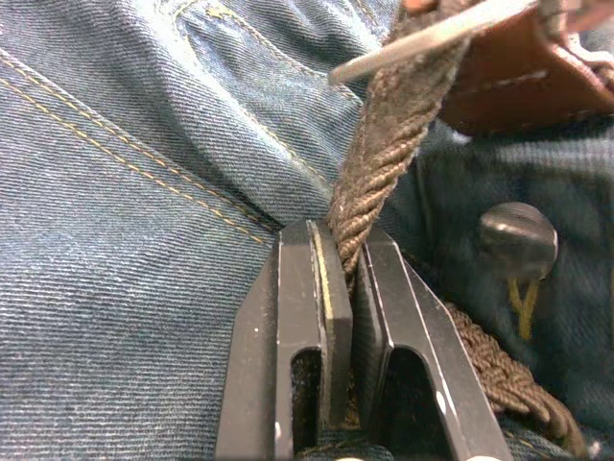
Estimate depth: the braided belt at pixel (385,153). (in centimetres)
6.6 cm.
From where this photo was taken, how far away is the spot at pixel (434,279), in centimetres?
10.4 cm.
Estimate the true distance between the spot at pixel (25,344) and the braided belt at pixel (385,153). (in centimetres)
8.3 cm.
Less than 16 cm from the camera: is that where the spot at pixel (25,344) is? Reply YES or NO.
YES.
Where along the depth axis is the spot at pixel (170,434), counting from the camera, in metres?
0.080 m.
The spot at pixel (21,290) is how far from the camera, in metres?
0.083 m.
